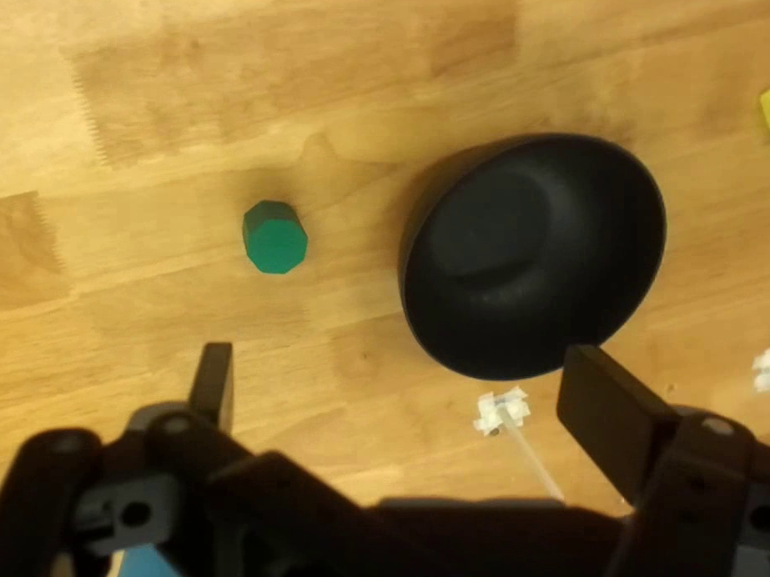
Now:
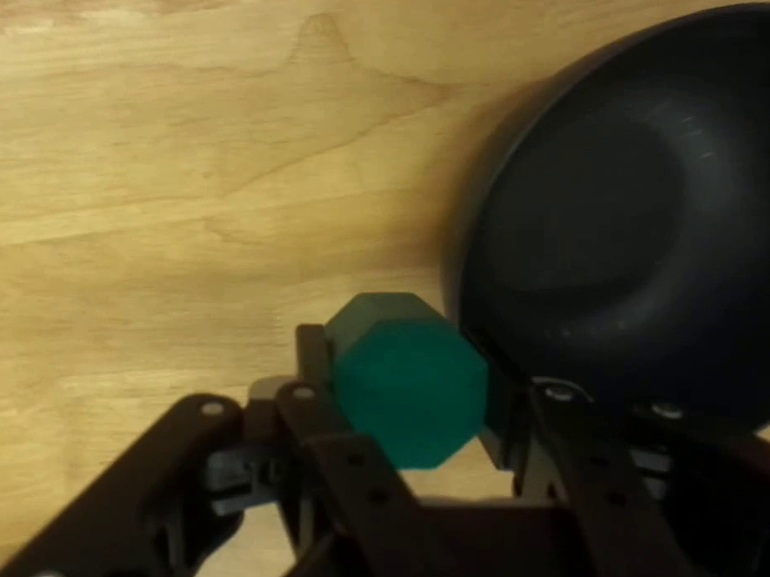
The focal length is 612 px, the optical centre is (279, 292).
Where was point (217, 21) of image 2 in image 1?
[256, 144]
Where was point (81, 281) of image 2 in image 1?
[185, 295]
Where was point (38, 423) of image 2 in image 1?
[163, 379]
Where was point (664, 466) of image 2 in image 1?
on the gripper
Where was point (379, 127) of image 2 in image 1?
[356, 191]
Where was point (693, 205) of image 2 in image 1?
[555, 216]
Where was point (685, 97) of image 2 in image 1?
[538, 158]
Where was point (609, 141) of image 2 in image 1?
[497, 184]
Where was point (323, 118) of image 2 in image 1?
[322, 189]
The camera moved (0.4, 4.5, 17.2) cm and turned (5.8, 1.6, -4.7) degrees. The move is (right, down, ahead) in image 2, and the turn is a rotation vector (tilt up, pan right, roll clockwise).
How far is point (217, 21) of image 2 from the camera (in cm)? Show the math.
Match in image 1: (256, 144)
Lens distortion: small
Without the rotation = (256, 144) rotated by (-5.8, -1.6, 4.7) degrees = (249, 206)
Disparity in y = 206 - 21 = 185 px
Pixels from centre = 206 - 292 = -86 px
Depth = (focal length · move down - pixels from centre · move ahead) / disparity = (612 · 4.5 - (-86) · 17.2) / 185 = (2754 - (-1479.2)) / 185 = 4233.2 / 185 = 22.9 cm
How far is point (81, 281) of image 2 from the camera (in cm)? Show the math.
Match in image 1: (185, 295)
Lens distortion: small
Without the rotation = (185, 295) rotated by (-5.8, -1.6, 4.7) degrees = (164, 349)
Disparity in x = 164 - 81 = 83 px
Pixels from centre = 164 - 279 = -115 px
Depth = (focal length · move right - pixels from centre · move ahead) / disparity = (612 · 0.4 - (-115) · 17.2) / 83 = (244.8 - (-1978)) / 83 = 2222.8 / 83 = 26.8 cm
